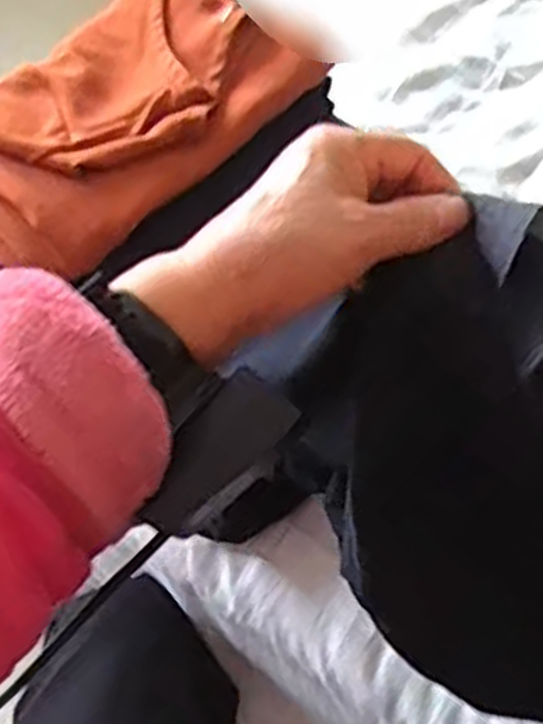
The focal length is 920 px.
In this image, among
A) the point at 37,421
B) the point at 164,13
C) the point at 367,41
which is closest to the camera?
the point at 37,421

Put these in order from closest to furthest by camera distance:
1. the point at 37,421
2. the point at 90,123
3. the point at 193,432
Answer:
1. the point at 37,421
2. the point at 193,432
3. the point at 90,123

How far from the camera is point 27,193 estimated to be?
0.563m

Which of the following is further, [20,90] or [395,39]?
[395,39]

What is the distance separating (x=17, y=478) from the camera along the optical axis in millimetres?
295

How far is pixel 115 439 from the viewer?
0.309 metres

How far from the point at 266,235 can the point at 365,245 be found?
0.126 feet

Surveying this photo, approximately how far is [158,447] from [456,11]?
0.734m

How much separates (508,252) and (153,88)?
0.349m

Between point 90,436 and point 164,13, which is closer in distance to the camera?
point 90,436

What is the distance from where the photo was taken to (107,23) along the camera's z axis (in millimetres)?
681

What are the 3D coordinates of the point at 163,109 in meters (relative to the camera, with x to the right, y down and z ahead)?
(-0.070, -0.163, 0.606)

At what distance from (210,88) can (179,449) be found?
14.00 inches

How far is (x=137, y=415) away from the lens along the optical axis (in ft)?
1.019

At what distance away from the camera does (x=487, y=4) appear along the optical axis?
92.3cm

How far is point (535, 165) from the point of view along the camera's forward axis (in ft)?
2.512

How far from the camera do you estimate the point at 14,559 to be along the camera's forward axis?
0.296 meters

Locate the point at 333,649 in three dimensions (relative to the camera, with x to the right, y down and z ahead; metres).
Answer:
(0.037, 0.172, 0.541)

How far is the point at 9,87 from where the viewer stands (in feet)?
2.067

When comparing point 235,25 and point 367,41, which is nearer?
point 235,25

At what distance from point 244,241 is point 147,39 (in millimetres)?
371

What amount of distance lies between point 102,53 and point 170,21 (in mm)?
53

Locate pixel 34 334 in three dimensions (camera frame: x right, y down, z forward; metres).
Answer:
(-0.077, -0.009, 0.303)
